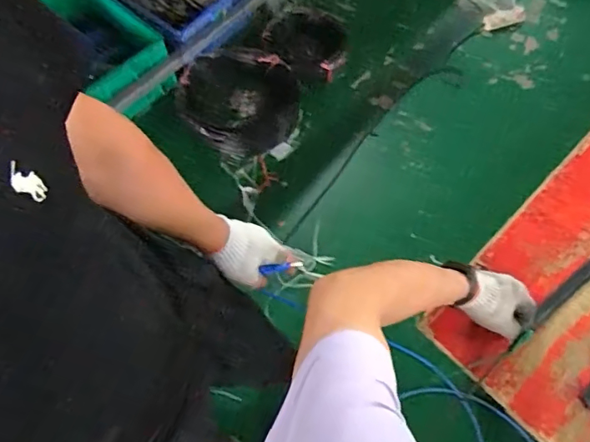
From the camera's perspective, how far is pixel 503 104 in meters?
1.80

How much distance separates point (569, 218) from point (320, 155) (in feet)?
3.44

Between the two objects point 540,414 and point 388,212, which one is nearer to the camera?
point 540,414

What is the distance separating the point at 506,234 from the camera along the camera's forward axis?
815mm

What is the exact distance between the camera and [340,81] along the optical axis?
1860mm

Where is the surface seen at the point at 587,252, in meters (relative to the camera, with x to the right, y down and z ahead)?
(0.481, 0.051, 0.788)

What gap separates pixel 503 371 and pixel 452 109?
127.7cm

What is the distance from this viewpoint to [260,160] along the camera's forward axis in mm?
1729

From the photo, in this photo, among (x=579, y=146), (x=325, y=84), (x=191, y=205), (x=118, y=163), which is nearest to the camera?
(x=118, y=163)

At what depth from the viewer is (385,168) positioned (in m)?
1.71

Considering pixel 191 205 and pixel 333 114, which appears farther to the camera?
pixel 333 114

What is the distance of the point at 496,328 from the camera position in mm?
659

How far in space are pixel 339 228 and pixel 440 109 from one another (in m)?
0.59

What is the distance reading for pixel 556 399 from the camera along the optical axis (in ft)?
2.27

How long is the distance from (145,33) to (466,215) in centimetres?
127.2

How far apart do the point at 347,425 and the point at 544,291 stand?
56.4 cm

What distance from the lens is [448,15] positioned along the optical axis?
2033 mm

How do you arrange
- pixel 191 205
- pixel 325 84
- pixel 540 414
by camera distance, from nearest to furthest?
pixel 191 205
pixel 540 414
pixel 325 84

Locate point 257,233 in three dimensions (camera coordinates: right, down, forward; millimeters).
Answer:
(-55, 19, 747)

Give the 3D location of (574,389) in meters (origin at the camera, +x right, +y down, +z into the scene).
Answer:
(0.405, 0.245, 0.697)

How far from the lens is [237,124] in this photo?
1.78m

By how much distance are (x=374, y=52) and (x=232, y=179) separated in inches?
30.14

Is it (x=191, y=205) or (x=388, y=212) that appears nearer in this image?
(x=191, y=205)
